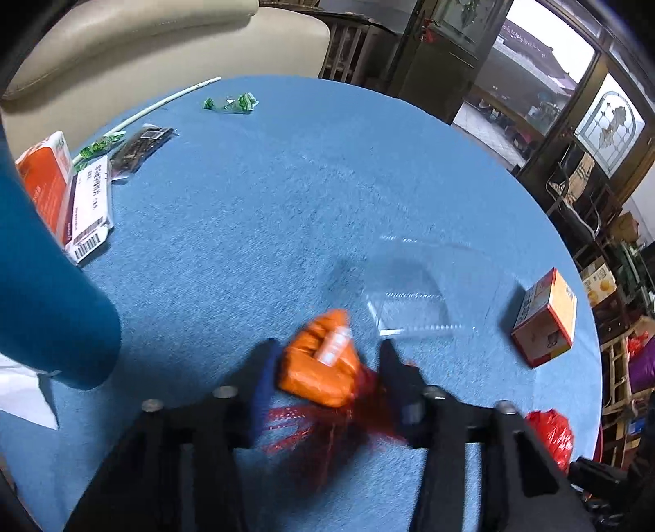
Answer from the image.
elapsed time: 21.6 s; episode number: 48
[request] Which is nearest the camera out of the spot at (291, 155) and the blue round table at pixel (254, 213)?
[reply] The blue round table at pixel (254, 213) is the nearer one.
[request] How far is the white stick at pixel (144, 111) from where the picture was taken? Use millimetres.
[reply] Roughly 222 mm.
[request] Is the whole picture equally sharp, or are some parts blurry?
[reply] Some parts are blurry, especially the gripper and the item between its jaws, while much of the tabletop is sharper.
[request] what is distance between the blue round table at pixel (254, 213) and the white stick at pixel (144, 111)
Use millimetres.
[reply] Estimated: 288 mm.
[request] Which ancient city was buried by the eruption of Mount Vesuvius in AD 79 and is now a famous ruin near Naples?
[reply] The city was Pompeii.
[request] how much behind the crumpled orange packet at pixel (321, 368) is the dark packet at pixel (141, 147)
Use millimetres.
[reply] That's about 72 mm.
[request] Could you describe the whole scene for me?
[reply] A black two-jawed gripper reaches over a round table with a blue surface, where small boxes, wrapped items and a clear plastic container are spread out. A cream padded seat is behind the table, and glass doors or windows on the right let in daylight near a cluttered corner.
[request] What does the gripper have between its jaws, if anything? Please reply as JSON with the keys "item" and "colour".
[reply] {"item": "crumpled packet", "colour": "orange"}
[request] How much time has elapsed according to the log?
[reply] 21.6 s
